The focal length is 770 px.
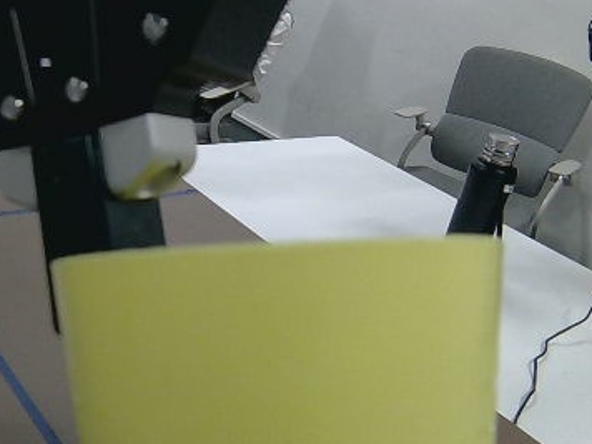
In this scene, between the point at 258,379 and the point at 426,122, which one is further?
the point at 426,122

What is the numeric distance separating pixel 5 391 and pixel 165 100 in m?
0.508

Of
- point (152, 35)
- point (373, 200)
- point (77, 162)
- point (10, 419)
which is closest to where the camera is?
point (152, 35)

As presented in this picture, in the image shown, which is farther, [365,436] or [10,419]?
[10,419]

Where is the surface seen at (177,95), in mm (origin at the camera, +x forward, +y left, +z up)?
(189, 29, 31)

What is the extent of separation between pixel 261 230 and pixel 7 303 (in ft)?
1.917

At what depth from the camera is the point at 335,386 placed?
14.2cm

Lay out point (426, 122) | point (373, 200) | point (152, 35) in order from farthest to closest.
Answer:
point (426, 122)
point (373, 200)
point (152, 35)

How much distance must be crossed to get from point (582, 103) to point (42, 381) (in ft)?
7.556

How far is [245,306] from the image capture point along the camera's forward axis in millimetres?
136

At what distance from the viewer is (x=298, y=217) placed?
134.8 centimetres

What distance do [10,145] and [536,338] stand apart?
105.0cm

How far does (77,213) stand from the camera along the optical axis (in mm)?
204

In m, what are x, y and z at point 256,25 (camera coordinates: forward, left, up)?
(0.180, 0.009, 0.046)

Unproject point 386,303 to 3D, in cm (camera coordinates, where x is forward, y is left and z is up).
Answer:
(14.2, -1.6, -1.5)

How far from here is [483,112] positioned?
274.2 centimetres

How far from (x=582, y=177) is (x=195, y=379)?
2.711 meters

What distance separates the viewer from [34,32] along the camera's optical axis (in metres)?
0.192

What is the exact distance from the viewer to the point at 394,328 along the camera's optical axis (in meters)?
0.143

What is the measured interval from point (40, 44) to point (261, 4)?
2.33 inches

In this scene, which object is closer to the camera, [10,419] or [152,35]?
[152,35]

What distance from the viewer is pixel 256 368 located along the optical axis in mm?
139

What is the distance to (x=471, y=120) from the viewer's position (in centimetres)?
273.0
